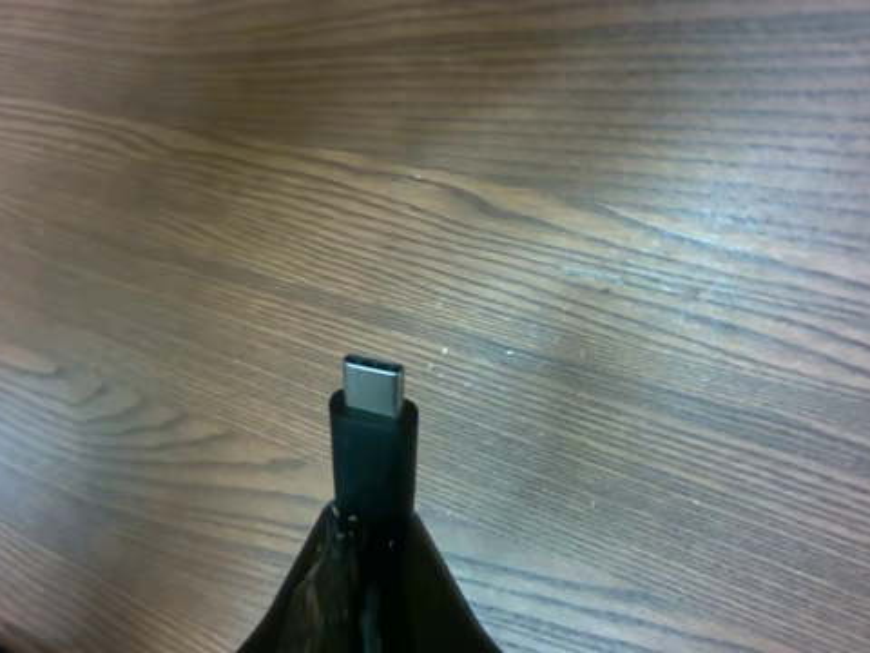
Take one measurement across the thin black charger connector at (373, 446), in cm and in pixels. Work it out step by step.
Actual size: about 1.2 cm
Edges: (332, 446), (415, 446)
Size in the image = 415 - 332 = 83 px
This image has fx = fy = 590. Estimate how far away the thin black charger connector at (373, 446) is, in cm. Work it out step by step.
Distance from the camera = focal length * actual size / size in the image = 590 * 1.2 / 83 = 8.5 cm
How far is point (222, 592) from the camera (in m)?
0.339
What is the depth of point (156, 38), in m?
0.349
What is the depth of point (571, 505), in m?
0.272
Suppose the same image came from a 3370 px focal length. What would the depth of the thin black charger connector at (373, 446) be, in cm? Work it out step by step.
Distance from the camera = focal length * actual size / size in the image = 3370 * 1.2 / 83 = 48.7 cm
